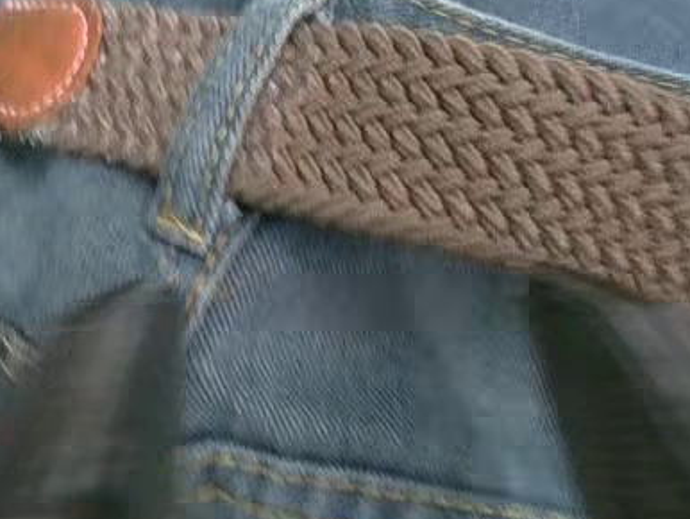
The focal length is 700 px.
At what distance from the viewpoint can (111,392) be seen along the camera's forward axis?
6.7cm

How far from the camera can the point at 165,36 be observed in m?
0.12

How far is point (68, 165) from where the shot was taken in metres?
0.11

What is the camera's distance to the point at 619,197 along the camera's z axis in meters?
0.10

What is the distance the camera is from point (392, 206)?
104 millimetres

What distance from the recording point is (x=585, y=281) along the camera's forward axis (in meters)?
0.10

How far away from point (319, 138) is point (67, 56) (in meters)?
0.04

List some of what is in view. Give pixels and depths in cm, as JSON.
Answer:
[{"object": "braided belt", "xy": [533, 172], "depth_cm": 10.4}]

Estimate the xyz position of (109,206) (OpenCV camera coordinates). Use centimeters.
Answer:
(-3.8, -0.8, 11.0)

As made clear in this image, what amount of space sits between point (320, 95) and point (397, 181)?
0.02 metres

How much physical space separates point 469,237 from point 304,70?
0.04 meters

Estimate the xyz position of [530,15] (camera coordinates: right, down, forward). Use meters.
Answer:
(0.034, -0.045, 0.131)

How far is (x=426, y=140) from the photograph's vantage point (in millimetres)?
105

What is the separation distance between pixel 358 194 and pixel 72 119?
4.8cm

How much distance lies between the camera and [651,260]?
0.10m
